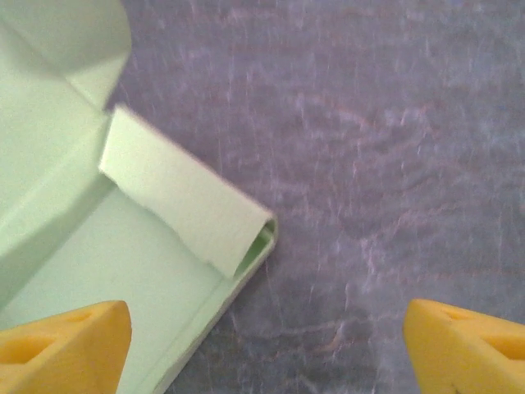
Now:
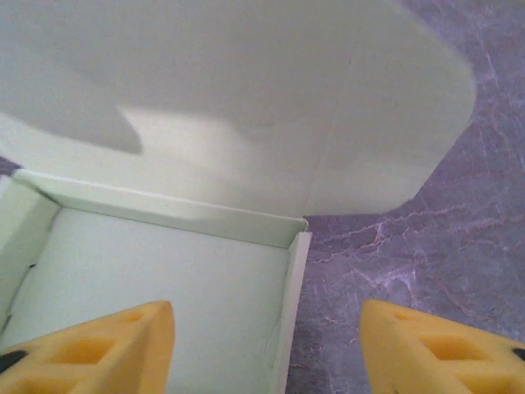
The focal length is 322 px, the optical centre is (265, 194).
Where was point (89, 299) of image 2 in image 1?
hidden
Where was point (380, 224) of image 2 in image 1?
[342, 323]
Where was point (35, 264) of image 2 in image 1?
out of view
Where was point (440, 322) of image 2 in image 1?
on the gripper
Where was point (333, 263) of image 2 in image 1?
[277, 364]
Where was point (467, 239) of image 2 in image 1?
hidden
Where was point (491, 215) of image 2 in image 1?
hidden
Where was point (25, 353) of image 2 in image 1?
on the gripper
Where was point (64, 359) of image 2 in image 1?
on the gripper
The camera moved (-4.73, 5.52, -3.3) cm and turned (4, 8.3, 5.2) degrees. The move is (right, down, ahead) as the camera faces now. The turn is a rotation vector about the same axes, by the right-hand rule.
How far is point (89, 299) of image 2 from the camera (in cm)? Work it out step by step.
In image 1: hidden, so can't triangulate
Depth: about 17.1 cm
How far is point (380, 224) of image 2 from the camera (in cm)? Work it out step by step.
In image 1: (342, 323)
Lens distortion: small
Corrected for the turn = (342, 323) rotated by (-4, -8.3, -5.2) degrees = (308, 340)
Shift in y = 340 - 224 = 116 px
Pixels from centre = 340 - 194 = 146 px
Depth = (focal length * move down - pixels from centre * move ahead) / shift = (322 * 5.52 - 146 * (-3.3)) / 116 = (1777.44 - (-481.8)) / 116 = 2259.24 / 116 = 19.5 cm
